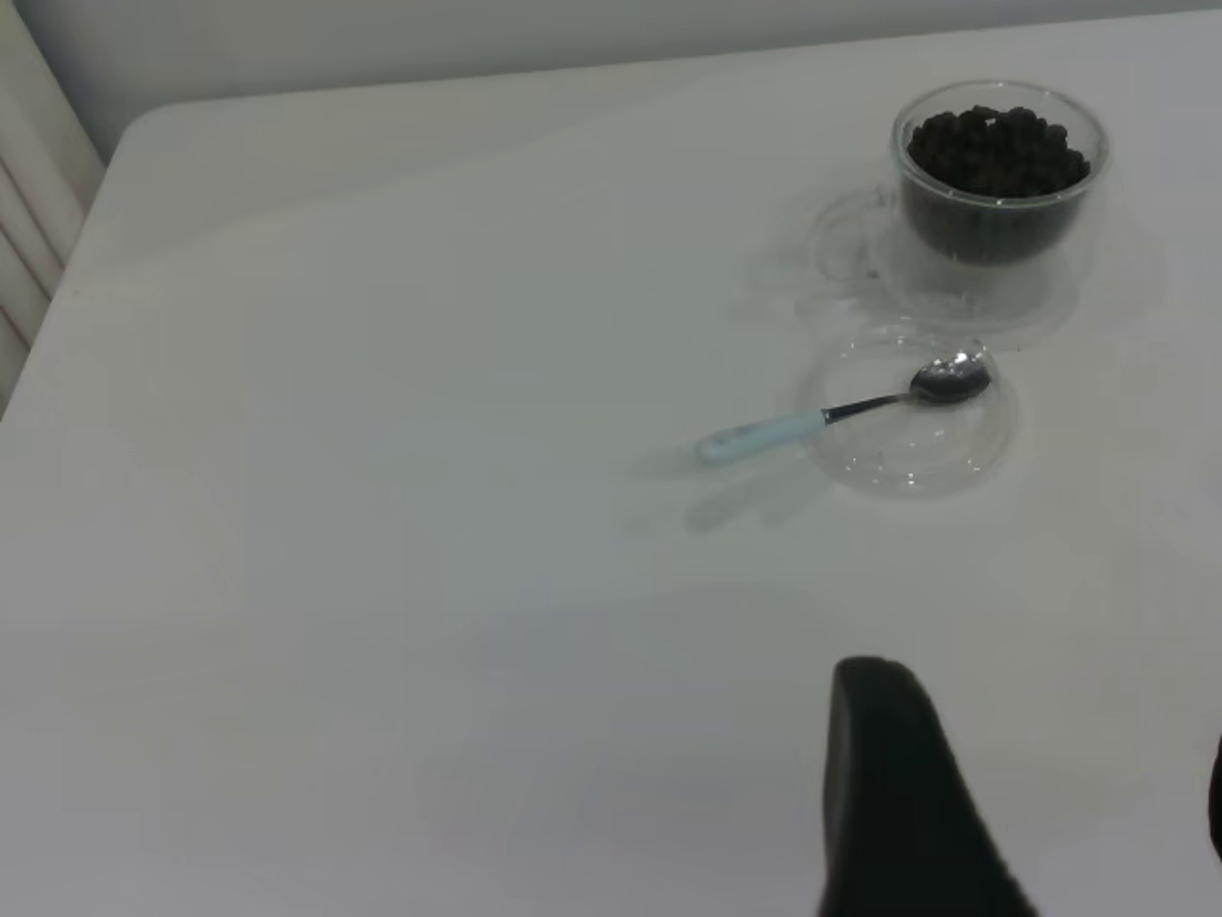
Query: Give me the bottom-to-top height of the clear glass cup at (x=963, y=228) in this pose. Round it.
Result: 7 cm
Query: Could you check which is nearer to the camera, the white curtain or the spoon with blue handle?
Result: the spoon with blue handle
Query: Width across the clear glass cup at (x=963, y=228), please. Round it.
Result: 8 cm
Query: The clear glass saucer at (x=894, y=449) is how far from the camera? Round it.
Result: 48 cm
